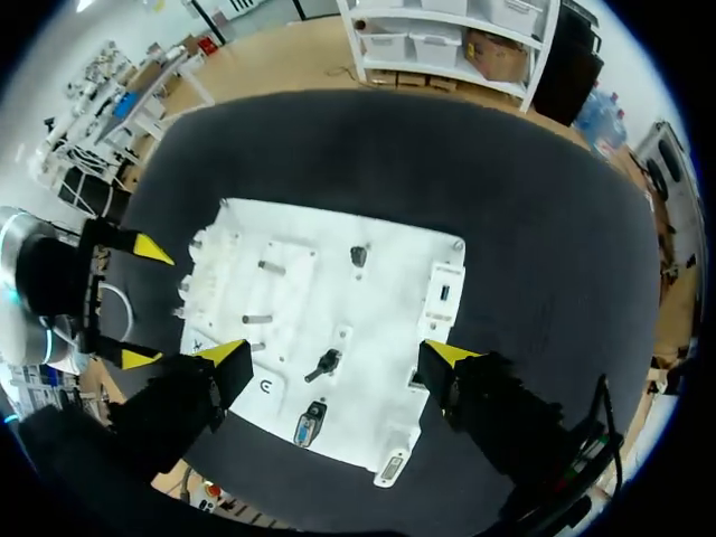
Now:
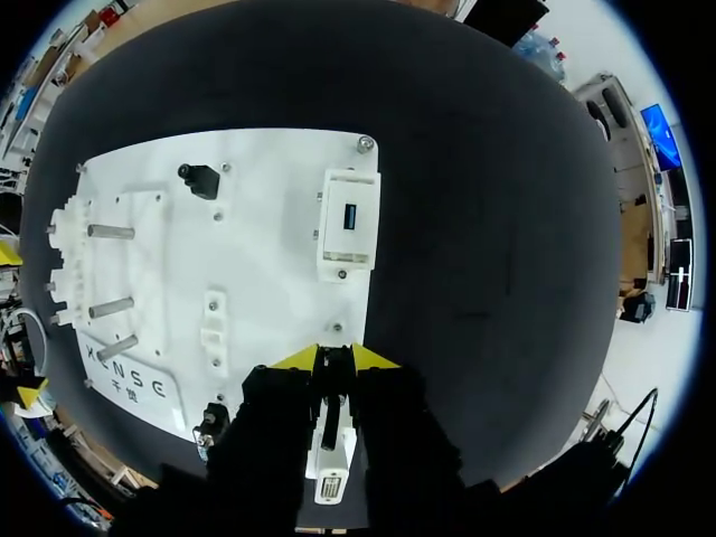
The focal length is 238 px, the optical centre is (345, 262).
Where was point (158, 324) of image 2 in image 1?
[289, 339]
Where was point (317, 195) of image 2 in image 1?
[427, 277]
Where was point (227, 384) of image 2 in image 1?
[332, 391]
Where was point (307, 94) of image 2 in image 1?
[421, 199]
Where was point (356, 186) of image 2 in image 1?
[450, 274]
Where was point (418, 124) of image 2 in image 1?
[493, 229]
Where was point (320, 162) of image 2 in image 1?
[428, 252]
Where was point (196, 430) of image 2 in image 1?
[303, 415]
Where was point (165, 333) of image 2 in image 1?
[292, 347]
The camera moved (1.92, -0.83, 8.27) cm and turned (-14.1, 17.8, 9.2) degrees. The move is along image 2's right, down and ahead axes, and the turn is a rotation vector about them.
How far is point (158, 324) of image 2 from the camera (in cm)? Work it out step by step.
In image 1: (289, 339)
Lens distortion: too large to triangulate
Depth ~ 12.4 cm
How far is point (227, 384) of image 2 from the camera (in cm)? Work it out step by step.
In image 1: (332, 391)
Lens distortion: too large to triangulate
Depth ~ 13.2 cm
